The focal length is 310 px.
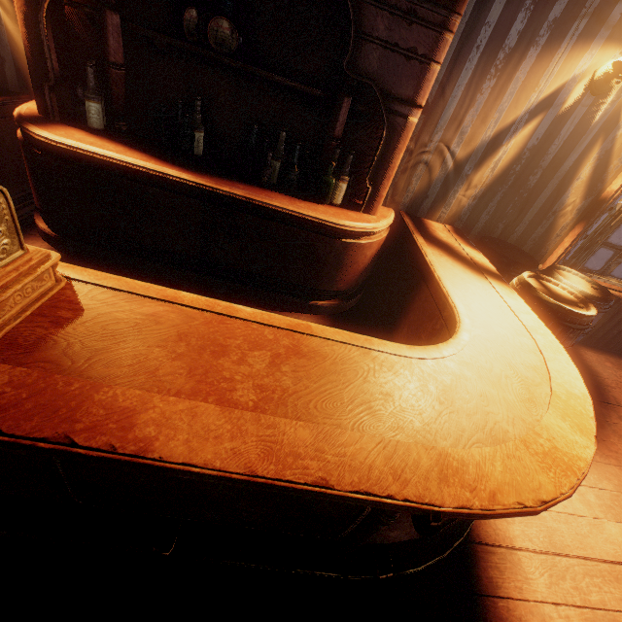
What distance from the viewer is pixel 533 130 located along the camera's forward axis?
2.86 metres

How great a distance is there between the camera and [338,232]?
2.68 meters

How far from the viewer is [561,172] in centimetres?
307

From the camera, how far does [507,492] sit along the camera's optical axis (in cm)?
104

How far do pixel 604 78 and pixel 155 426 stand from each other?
13.2ft

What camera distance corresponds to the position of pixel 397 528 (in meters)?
1.33

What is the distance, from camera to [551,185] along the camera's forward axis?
314 centimetres

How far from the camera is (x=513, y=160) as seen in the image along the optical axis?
3018 millimetres

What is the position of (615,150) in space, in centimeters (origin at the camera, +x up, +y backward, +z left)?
(152, -294, -288)

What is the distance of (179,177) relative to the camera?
241 centimetres

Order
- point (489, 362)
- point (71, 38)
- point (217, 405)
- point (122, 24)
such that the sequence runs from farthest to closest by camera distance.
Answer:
1. point (71, 38)
2. point (122, 24)
3. point (489, 362)
4. point (217, 405)

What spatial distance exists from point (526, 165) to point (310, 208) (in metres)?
2.21

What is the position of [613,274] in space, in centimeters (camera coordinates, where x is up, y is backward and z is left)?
(119, -1014, -987)

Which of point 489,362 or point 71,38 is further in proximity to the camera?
point 71,38

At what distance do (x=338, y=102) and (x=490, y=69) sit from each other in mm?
1337

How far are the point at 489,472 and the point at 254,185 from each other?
257cm

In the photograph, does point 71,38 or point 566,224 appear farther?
point 566,224

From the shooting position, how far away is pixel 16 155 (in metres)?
2.84

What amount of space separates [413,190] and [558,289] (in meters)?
1.62

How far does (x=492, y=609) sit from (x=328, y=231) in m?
2.59

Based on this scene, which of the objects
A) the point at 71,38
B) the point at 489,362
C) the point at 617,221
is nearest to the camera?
the point at 489,362

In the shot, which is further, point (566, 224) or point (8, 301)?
point (566, 224)

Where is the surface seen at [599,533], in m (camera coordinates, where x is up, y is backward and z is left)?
(-1.52, -2.13, -1.97)
